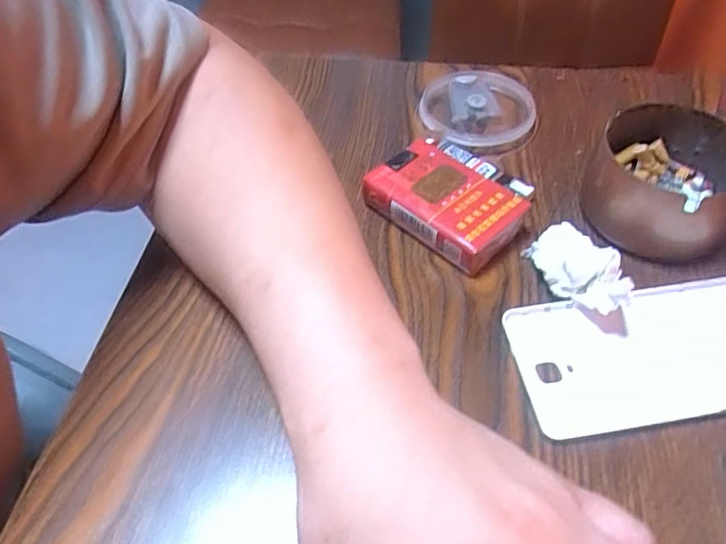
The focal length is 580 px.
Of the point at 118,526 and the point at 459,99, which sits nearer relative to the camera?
the point at 118,526

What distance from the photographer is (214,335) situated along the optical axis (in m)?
0.303

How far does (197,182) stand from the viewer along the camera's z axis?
0.277 metres

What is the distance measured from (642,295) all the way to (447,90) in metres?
0.213

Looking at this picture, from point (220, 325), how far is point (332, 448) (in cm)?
12.5

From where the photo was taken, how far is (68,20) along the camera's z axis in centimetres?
24.8

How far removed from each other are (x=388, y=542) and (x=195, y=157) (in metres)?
0.195

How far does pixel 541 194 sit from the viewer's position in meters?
0.364

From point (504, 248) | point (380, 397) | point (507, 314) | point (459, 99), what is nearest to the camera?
point (380, 397)

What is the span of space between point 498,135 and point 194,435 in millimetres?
263

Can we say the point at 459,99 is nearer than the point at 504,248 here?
No

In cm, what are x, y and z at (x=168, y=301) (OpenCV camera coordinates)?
(-10.6, 1.6, 32.2)

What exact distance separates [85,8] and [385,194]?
17.2 cm

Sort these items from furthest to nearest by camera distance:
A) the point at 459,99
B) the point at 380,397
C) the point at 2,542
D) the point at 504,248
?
the point at 459,99, the point at 504,248, the point at 2,542, the point at 380,397

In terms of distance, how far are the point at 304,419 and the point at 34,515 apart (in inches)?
4.93

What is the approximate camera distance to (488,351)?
11.37 inches

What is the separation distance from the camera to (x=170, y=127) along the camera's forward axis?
28.9cm

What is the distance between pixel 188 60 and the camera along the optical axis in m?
0.297

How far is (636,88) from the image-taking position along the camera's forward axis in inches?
17.14

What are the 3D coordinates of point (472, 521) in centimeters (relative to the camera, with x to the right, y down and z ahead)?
(3.3, 7.6, 17.5)

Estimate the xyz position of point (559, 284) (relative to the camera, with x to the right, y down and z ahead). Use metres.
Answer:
(0.102, 0.006, 0.298)

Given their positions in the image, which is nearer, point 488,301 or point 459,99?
point 488,301

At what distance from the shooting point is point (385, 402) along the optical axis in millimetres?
214
